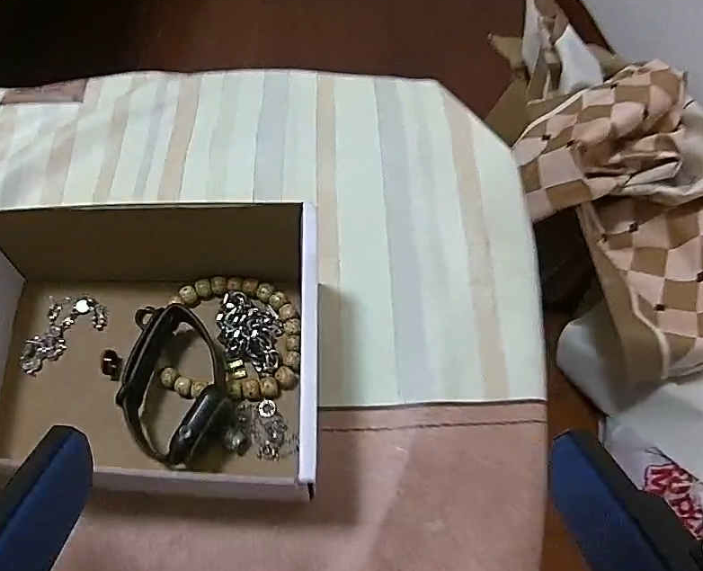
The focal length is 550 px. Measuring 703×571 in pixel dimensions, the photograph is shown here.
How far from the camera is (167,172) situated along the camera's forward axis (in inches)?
13.00

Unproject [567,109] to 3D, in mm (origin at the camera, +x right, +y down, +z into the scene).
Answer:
(282, -225, 653)

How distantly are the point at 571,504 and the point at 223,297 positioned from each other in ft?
0.708

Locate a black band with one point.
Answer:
(162, 374)

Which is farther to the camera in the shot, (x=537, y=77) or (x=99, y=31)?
(x=99, y=31)

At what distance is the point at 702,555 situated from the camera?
67 mm

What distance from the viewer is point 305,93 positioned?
36.4 centimetres

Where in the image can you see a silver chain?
(58,334)

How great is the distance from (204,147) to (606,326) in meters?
0.544

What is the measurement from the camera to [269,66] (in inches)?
41.19

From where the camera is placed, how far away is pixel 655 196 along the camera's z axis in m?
0.622

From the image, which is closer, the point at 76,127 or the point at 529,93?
the point at 76,127

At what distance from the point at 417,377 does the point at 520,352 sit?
0.058 metres

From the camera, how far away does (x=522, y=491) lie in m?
0.252

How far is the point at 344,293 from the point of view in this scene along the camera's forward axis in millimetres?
297

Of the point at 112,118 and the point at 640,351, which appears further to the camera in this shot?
the point at 640,351

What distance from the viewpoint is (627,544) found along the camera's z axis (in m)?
0.078

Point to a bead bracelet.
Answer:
[274,298]

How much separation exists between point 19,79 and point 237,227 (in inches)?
43.42

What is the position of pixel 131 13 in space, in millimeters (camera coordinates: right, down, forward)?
(-514, -644, 1126)
